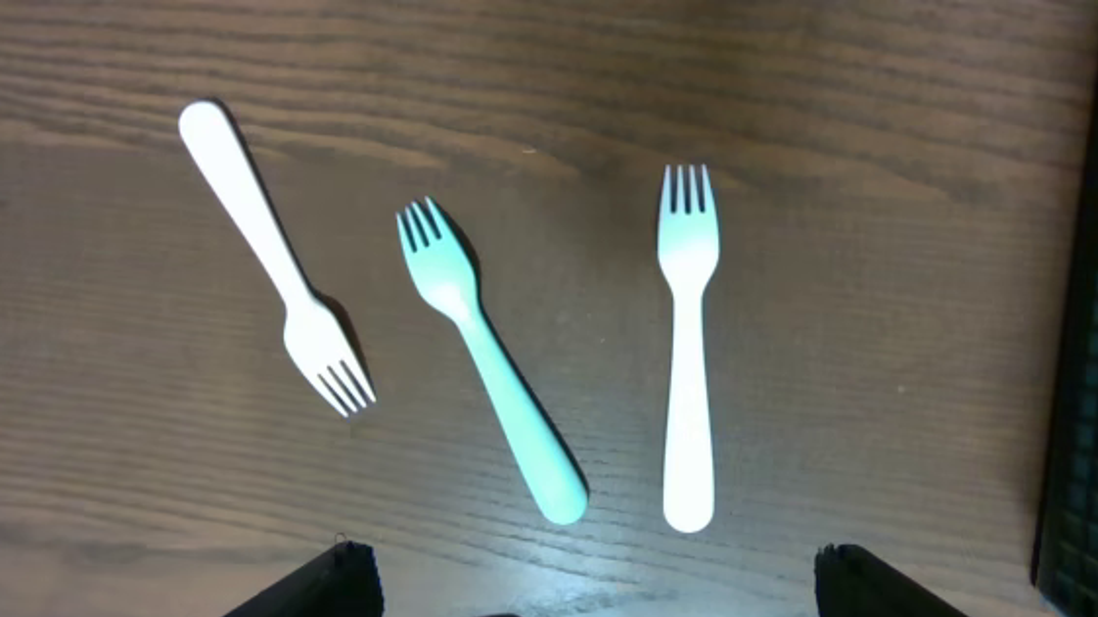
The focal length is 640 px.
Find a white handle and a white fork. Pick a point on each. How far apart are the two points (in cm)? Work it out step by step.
White handle: at (208, 130), depth ≈ 29.0 cm
White fork: at (318, 343), depth ≈ 28.5 cm
Difference across the image ≈ 11.2 cm
Depth difference = 29.0 - 28.5 = 0.5 cm
Total distance = sqrt(difference across the image^2 + depth difference^2) = sqrt(11.2^2 + 0.5^2) = 11.2 cm
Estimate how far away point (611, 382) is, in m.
0.285
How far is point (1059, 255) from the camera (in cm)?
27.1
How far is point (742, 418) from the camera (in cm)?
28.2
